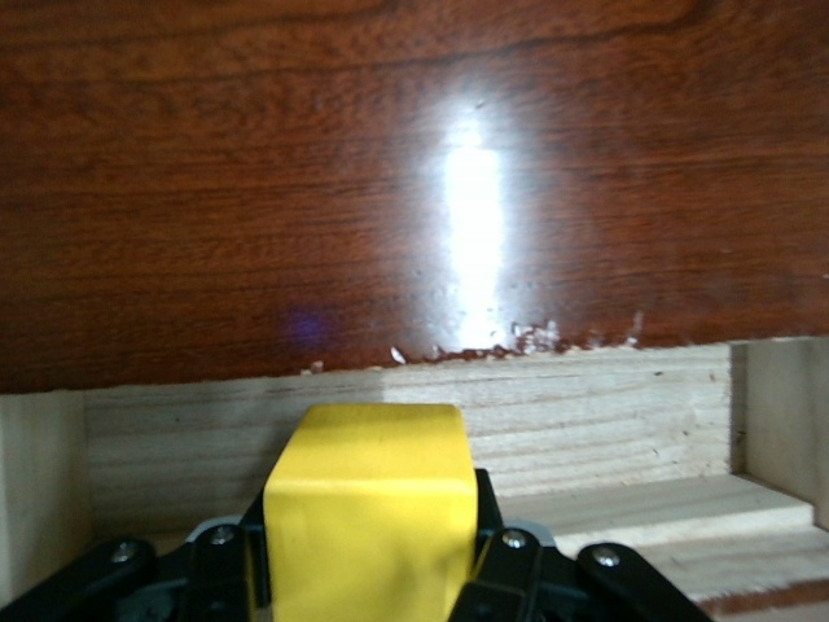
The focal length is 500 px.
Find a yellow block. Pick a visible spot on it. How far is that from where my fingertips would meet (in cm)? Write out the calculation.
Where the fingertips would meet: pixel (384, 495), depth ≈ 16.4 cm
Yellow block: pixel (372, 493), depth ≈ 11.9 cm
Forward = object depth - fingertip depth = 11.9 - 16.4 = -4.5 cm
Right of the fingertips ≈ 0.0 cm
Down from the fingertips ≈ -1.7 cm
Straight-line distance = sqrt(forward^2 + right^2 + down^2) = sqrt((-4.5)^2 + 0.0^2 + (-1.7)^2) = 4.8 cm
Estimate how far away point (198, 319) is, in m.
0.124
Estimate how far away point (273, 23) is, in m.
0.126
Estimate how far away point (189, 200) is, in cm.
12.4
